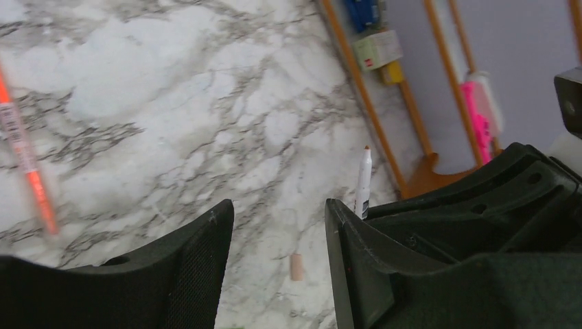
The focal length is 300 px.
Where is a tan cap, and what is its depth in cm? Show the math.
Position in the image: (296, 266)
Endpoints: (296, 253), (296, 280)
Span in the image = 280 - 253 = 27 px
Physical span ≈ 3.2 cm
Distance = focal length · physical span / span in the image = 300 · 3.2 / 27 = 35.6 cm
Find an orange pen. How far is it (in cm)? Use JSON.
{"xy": [27, 161], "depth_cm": 20.2}
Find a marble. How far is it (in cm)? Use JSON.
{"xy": [137, 82], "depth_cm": 26.5}
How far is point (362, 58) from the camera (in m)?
0.52
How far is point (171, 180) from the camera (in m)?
0.27
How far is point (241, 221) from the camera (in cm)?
32.1
